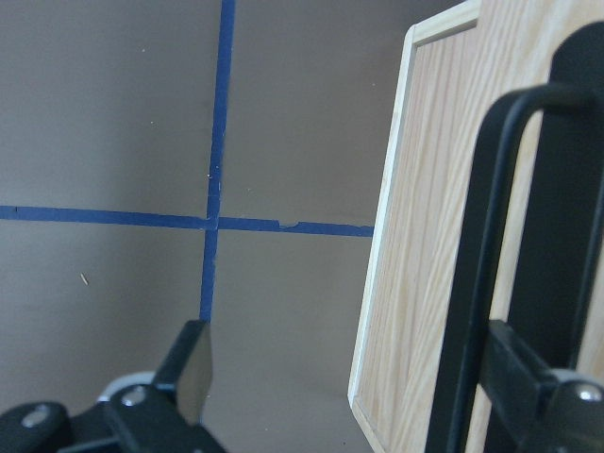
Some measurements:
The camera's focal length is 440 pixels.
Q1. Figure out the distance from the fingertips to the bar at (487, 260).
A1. 0.056 m.

